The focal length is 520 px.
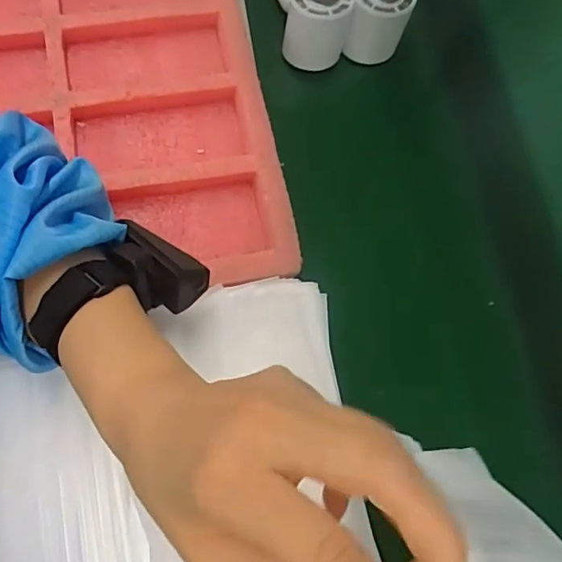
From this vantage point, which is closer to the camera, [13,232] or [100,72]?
[13,232]

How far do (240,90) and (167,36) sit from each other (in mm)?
90

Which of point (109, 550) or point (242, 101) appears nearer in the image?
point (109, 550)

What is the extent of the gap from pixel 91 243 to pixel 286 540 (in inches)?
7.54

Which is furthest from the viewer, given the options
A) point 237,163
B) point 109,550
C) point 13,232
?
point 237,163

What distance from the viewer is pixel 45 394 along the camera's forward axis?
0.347 m

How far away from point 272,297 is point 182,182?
11.8cm

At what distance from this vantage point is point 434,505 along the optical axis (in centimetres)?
17.0

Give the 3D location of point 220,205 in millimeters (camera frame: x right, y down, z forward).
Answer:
(-53, -61, 420)

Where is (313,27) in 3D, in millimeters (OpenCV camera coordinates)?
(22, -215, 460)

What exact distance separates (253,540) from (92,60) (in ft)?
1.376

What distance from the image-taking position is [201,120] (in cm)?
44.0

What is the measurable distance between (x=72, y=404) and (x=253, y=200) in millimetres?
209

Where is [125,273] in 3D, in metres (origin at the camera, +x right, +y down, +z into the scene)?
(-0.091, -0.005, 0.290)

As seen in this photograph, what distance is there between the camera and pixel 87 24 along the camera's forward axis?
17.05 inches

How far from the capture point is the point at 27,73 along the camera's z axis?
16.61 inches

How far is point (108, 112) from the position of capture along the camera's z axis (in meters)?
0.418

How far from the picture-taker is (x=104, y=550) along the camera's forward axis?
0.334m

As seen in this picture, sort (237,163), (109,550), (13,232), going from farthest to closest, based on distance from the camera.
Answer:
(237,163), (109,550), (13,232)

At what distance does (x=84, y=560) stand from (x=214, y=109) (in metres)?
0.361

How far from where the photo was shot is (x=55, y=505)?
337 millimetres

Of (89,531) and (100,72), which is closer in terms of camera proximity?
(89,531)

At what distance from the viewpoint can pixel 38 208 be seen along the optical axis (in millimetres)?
272
